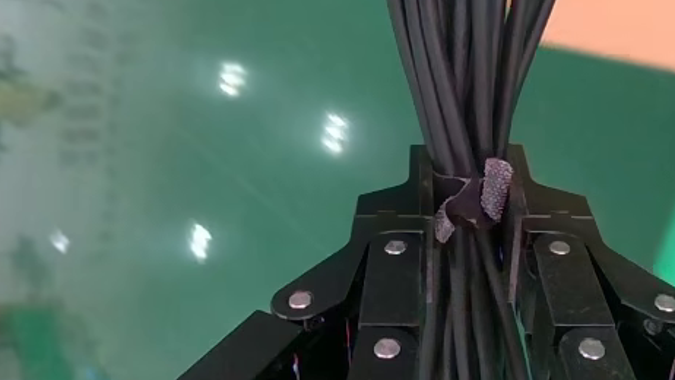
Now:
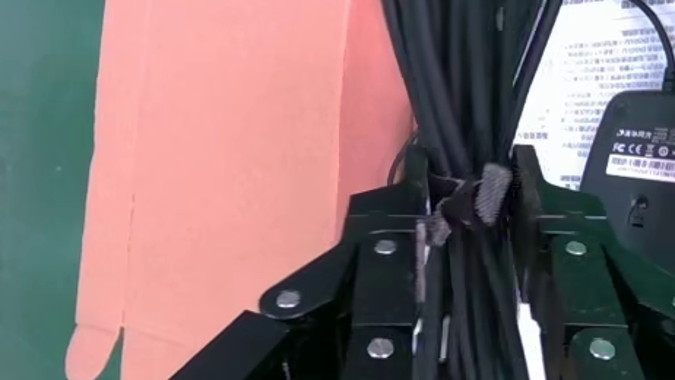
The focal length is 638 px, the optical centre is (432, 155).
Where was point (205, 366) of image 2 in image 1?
on the gripper
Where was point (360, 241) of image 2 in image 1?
on the gripper
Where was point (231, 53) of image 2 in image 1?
out of view
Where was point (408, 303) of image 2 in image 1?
on the gripper
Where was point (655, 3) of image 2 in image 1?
out of view
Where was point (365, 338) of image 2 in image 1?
on the gripper
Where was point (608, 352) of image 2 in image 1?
on the gripper
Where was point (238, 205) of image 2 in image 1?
out of view
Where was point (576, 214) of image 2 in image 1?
on the gripper
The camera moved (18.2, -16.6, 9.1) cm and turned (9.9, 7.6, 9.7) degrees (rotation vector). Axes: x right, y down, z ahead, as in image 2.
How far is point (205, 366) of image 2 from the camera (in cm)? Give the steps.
Same point in image 1: it moves with the camera, so can't triangulate
Depth by eye ≈ 9.3 cm
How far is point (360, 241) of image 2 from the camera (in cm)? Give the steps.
Same point in image 1: it moves with the camera, so can't triangulate
Depth by eye ≈ 12.5 cm
